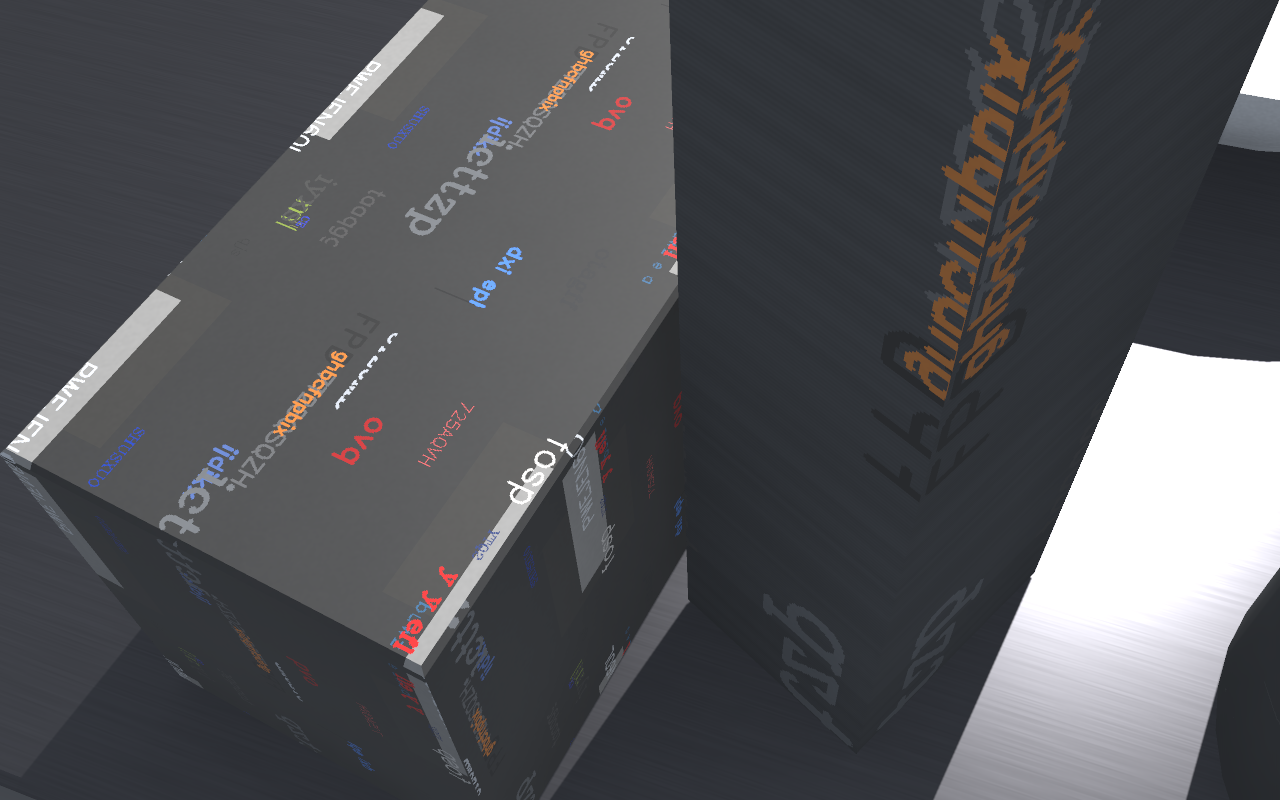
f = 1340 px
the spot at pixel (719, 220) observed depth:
14.4 cm
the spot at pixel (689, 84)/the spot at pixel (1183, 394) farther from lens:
the spot at pixel (1183, 394)
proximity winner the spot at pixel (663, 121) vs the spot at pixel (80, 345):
the spot at pixel (663, 121)
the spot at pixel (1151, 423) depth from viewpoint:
24.7 cm
